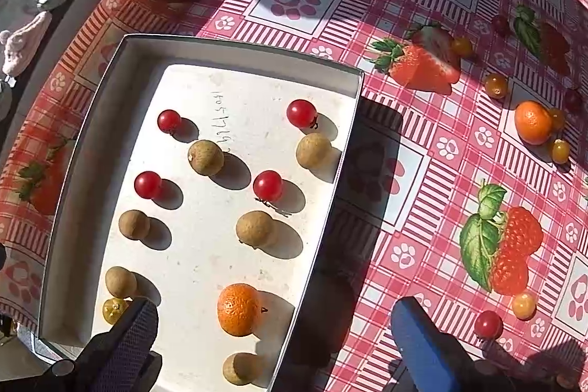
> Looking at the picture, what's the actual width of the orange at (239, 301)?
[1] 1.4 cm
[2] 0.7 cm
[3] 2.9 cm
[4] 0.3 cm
3
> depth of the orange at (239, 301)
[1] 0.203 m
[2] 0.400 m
1
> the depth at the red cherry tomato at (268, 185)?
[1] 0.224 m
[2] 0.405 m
1
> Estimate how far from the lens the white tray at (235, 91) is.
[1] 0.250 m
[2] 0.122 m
1
